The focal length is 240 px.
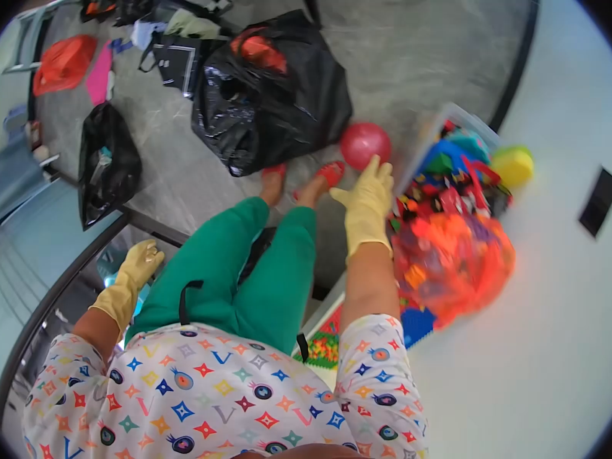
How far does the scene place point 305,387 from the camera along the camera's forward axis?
216 mm

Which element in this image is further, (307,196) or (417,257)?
(307,196)

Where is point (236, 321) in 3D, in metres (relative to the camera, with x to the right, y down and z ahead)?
(-0.148, 0.197, 0.461)

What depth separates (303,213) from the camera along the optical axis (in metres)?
0.773

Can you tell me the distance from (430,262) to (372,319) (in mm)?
250

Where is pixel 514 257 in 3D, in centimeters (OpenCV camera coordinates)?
(56.5, 7.3, 44.4)

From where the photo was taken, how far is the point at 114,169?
2.645 ft

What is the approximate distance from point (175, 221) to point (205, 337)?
1142mm

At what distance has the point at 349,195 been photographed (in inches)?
20.46

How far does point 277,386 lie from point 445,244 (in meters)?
0.437

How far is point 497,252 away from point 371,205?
0.996ft

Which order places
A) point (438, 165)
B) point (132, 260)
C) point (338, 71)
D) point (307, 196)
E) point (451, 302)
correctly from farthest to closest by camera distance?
point (307, 196) > point (338, 71) > point (438, 165) > point (451, 302) > point (132, 260)

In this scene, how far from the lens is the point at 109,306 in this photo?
28.2 cm

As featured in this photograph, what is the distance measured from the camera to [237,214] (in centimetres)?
64.7

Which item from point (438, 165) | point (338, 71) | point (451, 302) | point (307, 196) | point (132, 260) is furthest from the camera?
point (307, 196)

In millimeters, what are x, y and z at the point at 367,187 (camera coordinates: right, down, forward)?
(136, -93, 501)

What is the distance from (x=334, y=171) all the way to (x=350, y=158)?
0.138 metres

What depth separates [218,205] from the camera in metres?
1.103

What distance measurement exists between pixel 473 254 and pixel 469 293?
10.6 cm

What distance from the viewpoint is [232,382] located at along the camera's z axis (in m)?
0.186

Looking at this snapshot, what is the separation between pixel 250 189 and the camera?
3.338 feet

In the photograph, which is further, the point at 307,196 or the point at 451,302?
the point at 307,196

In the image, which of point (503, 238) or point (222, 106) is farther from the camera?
point (222, 106)
